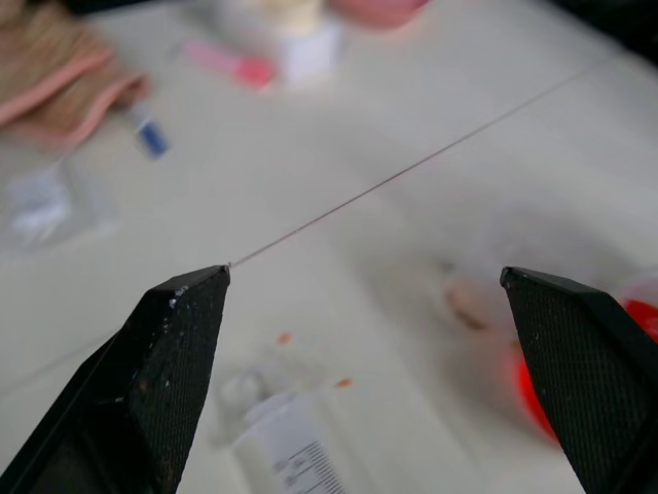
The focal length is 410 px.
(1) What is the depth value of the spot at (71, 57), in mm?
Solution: 394 millimeters
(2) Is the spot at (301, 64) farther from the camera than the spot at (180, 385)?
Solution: yes
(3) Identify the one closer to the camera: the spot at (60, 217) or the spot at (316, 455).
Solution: the spot at (316, 455)
